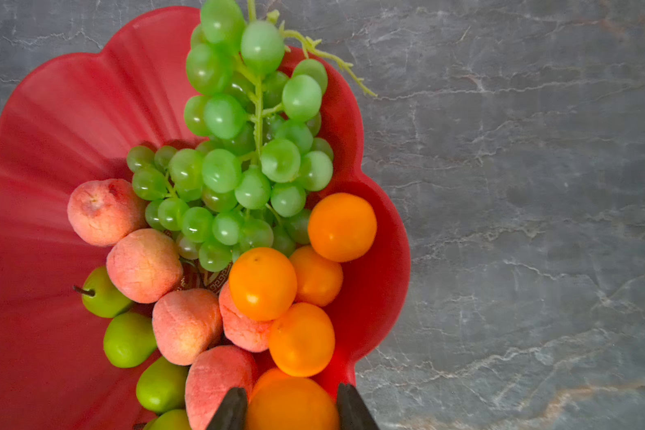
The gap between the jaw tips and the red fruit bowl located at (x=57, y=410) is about 155mm.
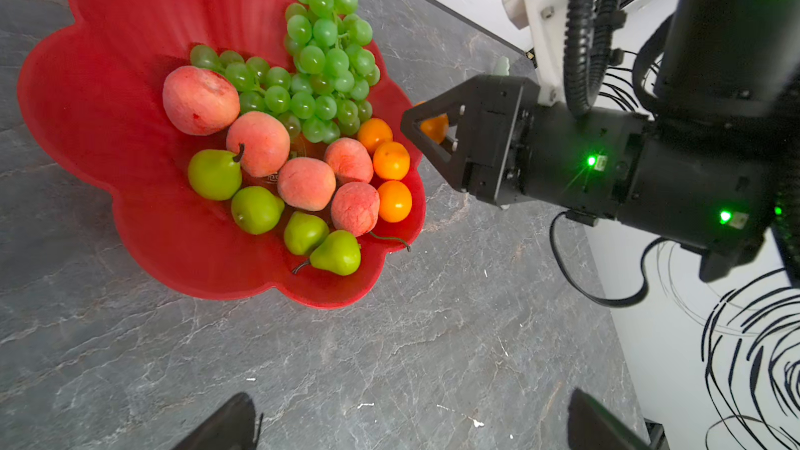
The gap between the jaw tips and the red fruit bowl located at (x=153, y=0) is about 268mm.
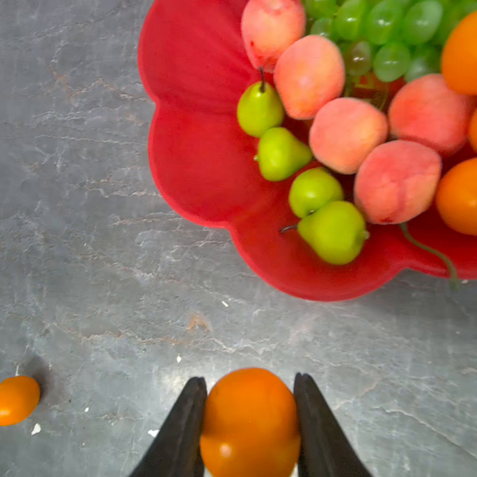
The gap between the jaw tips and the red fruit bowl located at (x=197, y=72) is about 187mm.
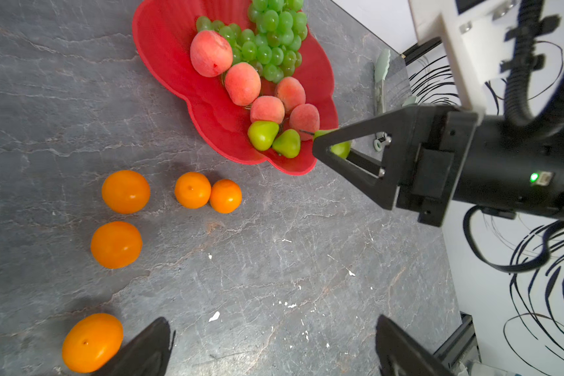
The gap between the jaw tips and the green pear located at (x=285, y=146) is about 190mm.
